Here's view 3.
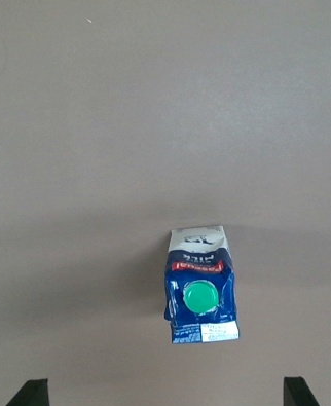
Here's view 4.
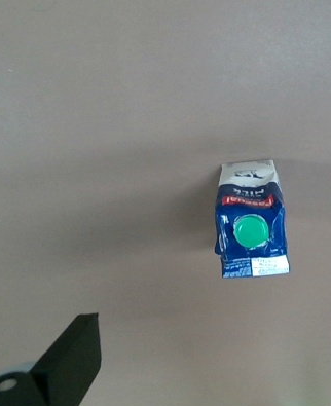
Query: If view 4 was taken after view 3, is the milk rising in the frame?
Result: yes
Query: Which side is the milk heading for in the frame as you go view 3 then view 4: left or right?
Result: right
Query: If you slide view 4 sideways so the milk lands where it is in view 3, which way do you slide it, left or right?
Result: left
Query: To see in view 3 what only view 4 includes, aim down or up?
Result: down
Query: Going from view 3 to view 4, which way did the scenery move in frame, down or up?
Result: up
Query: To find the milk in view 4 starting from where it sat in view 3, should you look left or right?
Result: right
